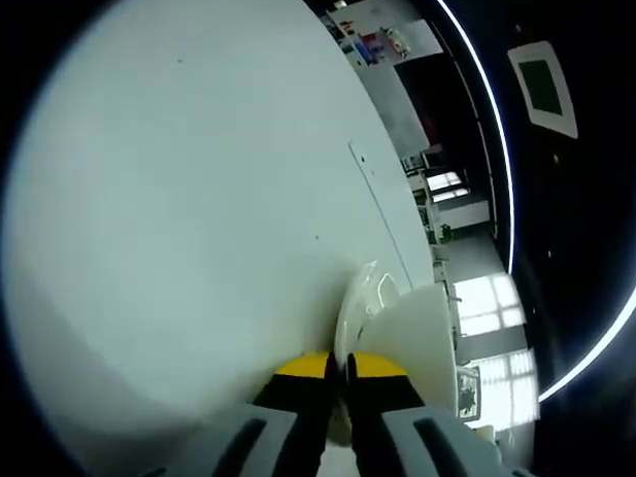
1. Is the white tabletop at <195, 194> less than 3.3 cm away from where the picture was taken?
nope
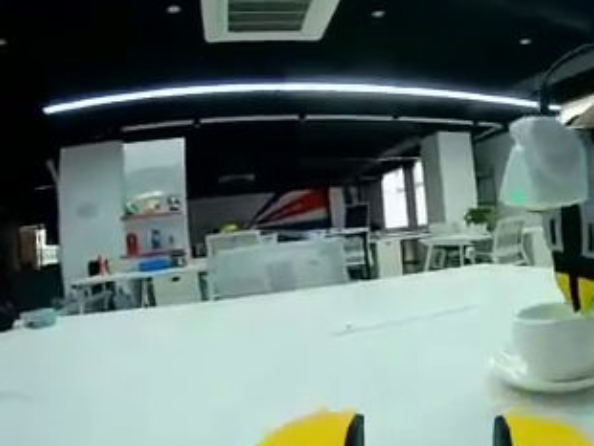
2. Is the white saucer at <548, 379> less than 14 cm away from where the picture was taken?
nope
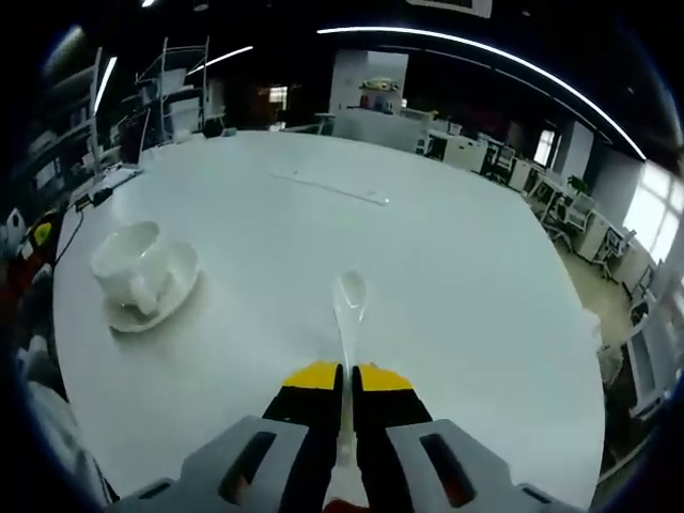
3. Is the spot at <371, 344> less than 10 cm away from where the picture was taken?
nope
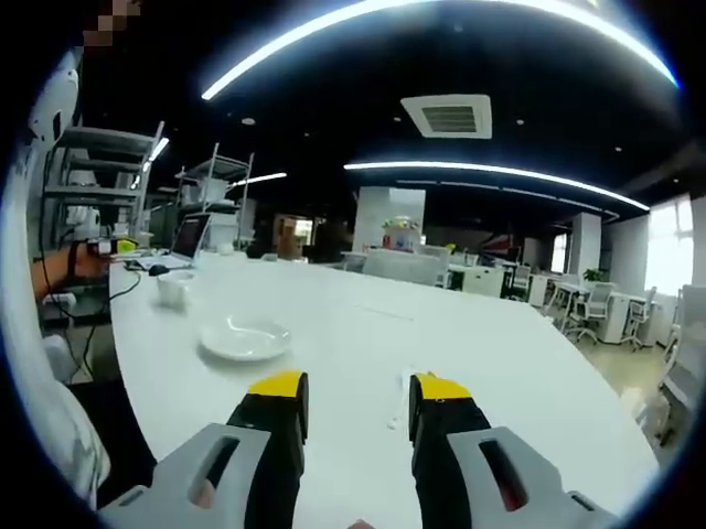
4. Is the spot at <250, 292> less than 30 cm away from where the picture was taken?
nope
